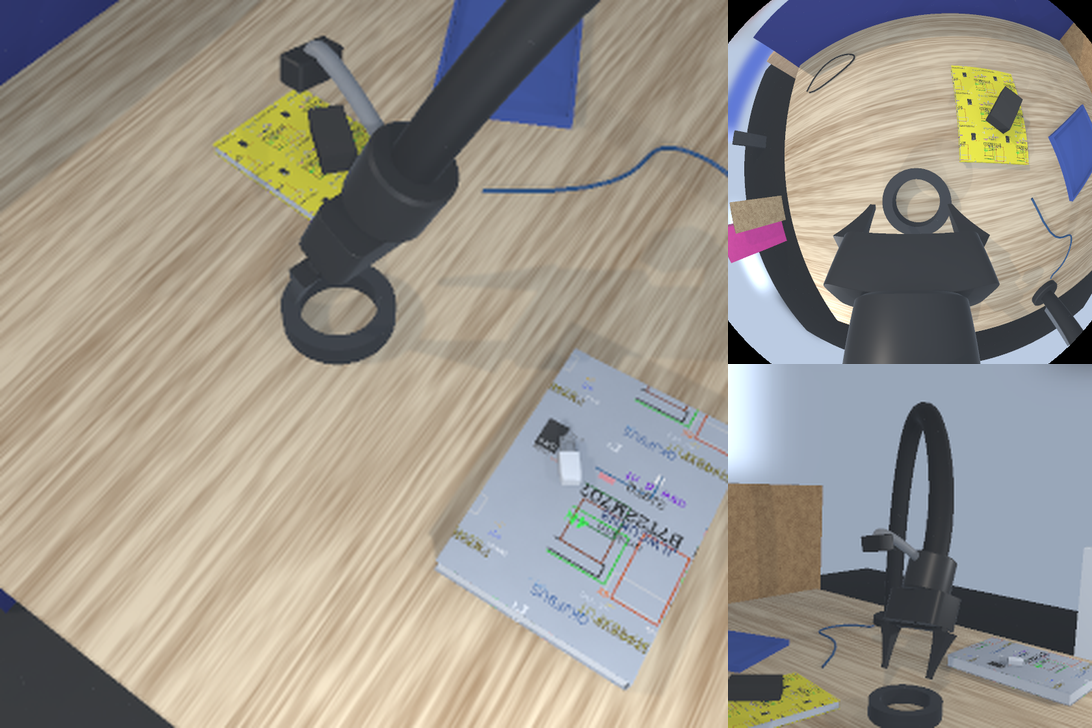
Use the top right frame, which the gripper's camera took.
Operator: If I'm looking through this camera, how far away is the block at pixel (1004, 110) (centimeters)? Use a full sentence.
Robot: The block at pixel (1004, 110) is at a depth of 17.4 centimeters.
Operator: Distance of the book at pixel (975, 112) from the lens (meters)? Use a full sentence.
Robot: From the lens, the book at pixel (975, 112) is about 0.207 meters away.
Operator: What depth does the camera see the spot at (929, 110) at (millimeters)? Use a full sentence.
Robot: The distance from the camera to the spot at (929, 110) is 232 millimeters.
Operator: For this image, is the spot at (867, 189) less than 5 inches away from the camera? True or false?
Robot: False.
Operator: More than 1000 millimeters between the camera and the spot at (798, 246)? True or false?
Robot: True.
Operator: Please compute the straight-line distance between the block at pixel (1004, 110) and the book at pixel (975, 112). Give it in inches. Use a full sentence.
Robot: The actual distance between the block at pixel (1004, 110) and the book at pixel (975, 112) is close to 2.1 inches.
